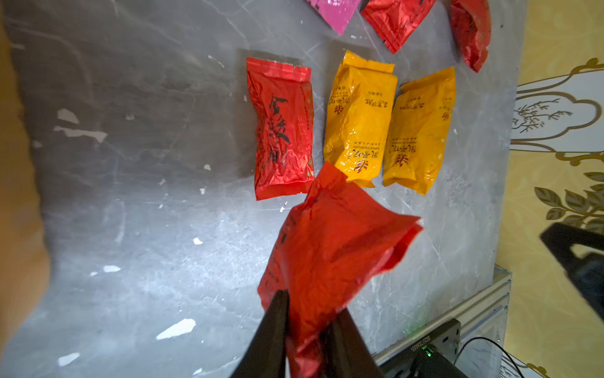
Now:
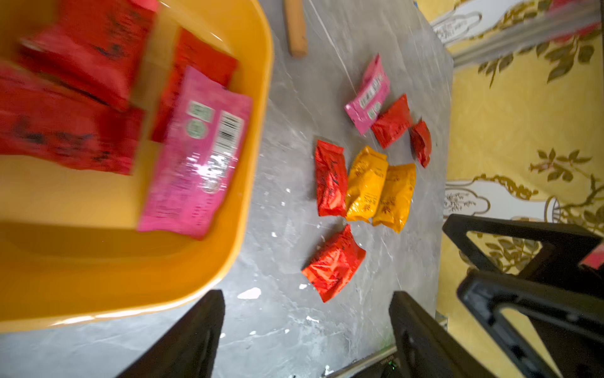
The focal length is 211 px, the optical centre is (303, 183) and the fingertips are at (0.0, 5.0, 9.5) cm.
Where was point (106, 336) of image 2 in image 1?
out of view
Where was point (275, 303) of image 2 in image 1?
[226, 329]
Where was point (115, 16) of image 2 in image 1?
out of view
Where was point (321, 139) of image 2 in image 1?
[255, 57]
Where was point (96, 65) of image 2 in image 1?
out of view
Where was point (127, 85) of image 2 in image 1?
out of view
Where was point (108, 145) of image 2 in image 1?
out of view
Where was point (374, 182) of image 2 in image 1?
[369, 121]
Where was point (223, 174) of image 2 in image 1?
out of view
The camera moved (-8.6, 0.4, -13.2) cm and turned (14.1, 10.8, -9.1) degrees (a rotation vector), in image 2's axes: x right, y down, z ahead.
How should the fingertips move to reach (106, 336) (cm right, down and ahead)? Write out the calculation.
In image 1: out of view, so can't triangulate
Estimated depth: about 17.4 cm
Right of the camera: about -16.3 cm
Down from the camera: about 11.8 cm
Offset = (right, down, depth) - fingertips = (-16.3, 11.8, 17.4) - (0.0, 5.0, 9.5) = (-16.3, 6.8, 7.9) cm
Between the fingers? no
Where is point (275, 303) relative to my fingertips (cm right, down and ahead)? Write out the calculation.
In image 1: (226, 329)
Lens distortion: small
With the camera's turn undone = (226, 329) rotated by (-14.1, -10.8, 9.1) degrees = (111, 426)
Shift in x = 111 - 275 = -164 px
Pixels from centre = 111 - 303 = -192 px
Depth = (focal length * move right - pixels from centre * move ahead) / shift = (211 * (-8.6) - (-192) * (-13.2)) / (-164) = (-1814.6 - 2534.4) / (-164) = -4349 / (-164) = 26.5 cm
Right of the camera: about -3.5 cm
Down from the camera: about 14.1 cm
Offset = (right, down, depth) - fingertips = (-3.5, 14.1, 26.5) - (0.0, 5.0, 9.5) = (-3.5, 9.1, 17.0) cm
Between the fingers? no
